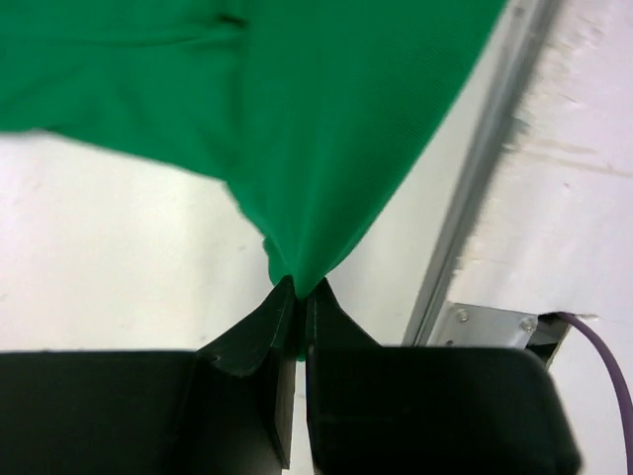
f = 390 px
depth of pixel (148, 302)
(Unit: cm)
Pixel (148, 302) sits about 29.8 cm away.
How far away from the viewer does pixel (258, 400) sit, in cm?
Close to 6.3 cm.
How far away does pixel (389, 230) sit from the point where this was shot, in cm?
Somewhere near 28.7 cm.
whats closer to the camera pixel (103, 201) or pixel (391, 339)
Pixel (103, 201) is nearer the lens.
